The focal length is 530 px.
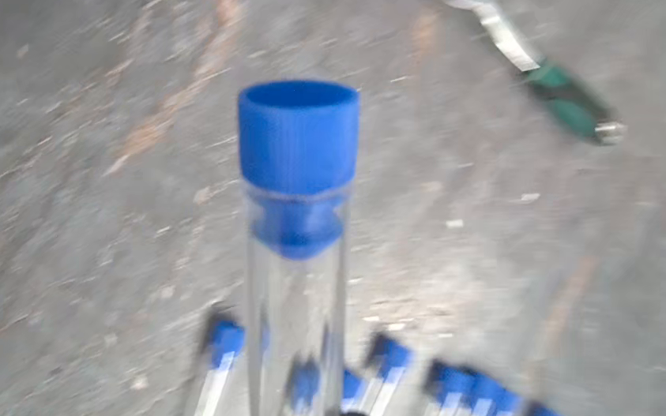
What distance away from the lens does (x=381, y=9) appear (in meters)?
0.289

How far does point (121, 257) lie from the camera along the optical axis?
9.83 inches

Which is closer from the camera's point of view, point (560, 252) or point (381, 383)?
point (381, 383)

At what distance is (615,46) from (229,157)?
255mm

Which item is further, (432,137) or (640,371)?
(640,371)

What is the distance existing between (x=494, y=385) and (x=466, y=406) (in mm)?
20

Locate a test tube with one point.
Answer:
(295,323)

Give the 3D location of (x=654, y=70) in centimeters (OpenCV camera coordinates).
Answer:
(20.7, -8.6, 35.9)

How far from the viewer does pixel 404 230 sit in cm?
30.1

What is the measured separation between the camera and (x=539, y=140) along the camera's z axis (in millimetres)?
330

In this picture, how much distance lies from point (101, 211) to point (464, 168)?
0.199 m

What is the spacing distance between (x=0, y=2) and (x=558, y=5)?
0.311 meters

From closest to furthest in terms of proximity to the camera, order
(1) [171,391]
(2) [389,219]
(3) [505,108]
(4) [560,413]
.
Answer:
(1) [171,391], (2) [389,219], (3) [505,108], (4) [560,413]

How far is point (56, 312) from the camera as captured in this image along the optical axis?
0.792 ft

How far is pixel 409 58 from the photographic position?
0.973 ft

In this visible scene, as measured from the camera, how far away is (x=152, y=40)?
249 millimetres

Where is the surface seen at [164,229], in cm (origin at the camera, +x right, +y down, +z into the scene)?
(-8.4, 0.9, 25.6)

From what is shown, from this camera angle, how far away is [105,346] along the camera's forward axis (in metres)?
0.250
